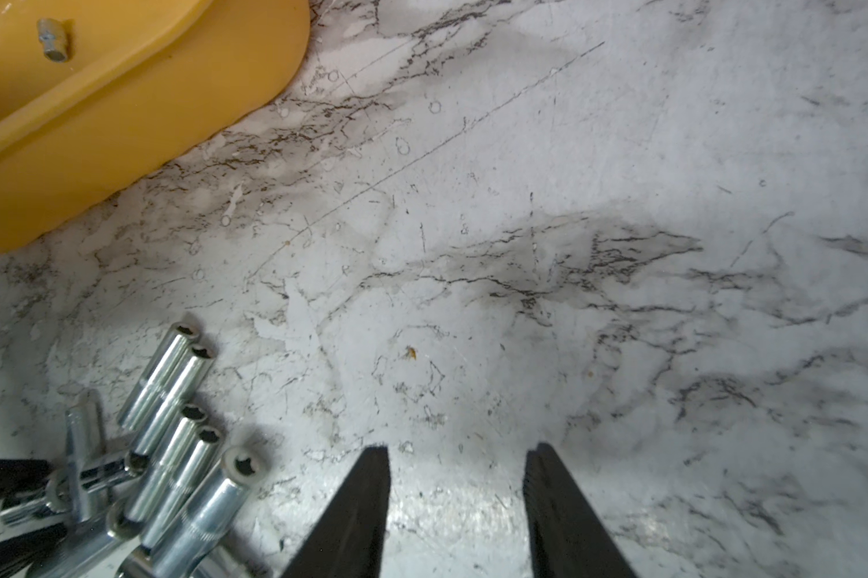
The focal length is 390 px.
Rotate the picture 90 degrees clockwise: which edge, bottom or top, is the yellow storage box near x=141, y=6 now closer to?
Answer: top
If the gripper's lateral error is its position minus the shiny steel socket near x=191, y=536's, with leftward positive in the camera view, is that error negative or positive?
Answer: negative
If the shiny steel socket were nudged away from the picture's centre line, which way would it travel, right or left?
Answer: left
